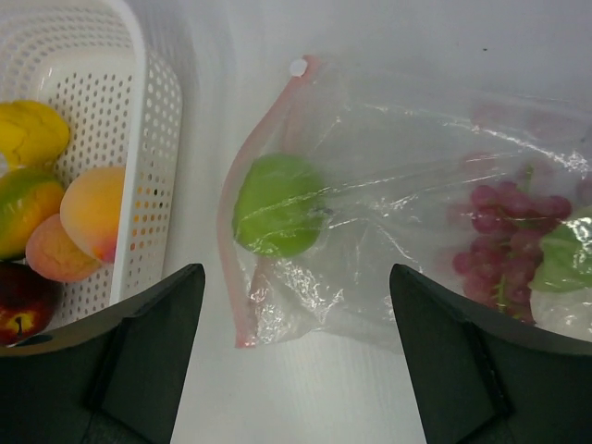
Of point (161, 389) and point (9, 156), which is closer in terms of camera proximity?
point (161, 389)

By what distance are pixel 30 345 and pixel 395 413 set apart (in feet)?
0.971

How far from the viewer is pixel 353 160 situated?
30.5 centimetres

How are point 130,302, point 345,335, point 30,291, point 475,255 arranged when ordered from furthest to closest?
point 30,291
point 345,335
point 475,255
point 130,302

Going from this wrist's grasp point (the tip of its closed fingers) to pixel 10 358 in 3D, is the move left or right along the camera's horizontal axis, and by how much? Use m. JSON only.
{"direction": "left", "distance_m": 0.040}

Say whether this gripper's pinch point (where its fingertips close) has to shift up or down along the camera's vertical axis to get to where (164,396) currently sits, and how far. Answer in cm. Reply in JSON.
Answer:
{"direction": "down", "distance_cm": 3.1}

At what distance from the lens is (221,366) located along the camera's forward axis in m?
0.346

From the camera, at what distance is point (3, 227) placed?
338 mm

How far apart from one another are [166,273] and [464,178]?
284mm

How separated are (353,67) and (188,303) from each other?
0.252m

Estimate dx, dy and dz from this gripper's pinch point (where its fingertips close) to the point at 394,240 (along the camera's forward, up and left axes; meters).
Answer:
(0.146, 0.008, -0.079)

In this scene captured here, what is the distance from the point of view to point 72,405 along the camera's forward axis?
0.064m

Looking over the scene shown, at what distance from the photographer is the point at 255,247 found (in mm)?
270

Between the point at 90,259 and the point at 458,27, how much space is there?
369 millimetres

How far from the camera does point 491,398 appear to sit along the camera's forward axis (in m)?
0.072

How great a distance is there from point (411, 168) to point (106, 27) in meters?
0.296

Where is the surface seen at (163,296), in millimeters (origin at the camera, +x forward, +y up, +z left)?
(107, -21, 40)

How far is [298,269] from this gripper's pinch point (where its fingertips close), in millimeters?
173

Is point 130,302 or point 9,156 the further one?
point 9,156

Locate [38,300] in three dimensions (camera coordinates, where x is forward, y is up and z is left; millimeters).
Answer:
(357, -74, 261)

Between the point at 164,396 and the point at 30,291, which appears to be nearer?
the point at 164,396

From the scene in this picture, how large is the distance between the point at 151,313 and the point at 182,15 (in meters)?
0.351

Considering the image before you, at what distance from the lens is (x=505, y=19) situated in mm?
269

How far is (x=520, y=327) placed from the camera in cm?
8.3

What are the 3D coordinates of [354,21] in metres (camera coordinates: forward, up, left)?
(0.302, 0.172, -0.046)

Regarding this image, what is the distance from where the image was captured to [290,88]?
32.0 cm

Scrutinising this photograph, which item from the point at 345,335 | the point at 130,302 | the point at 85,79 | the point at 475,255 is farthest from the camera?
the point at 85,79
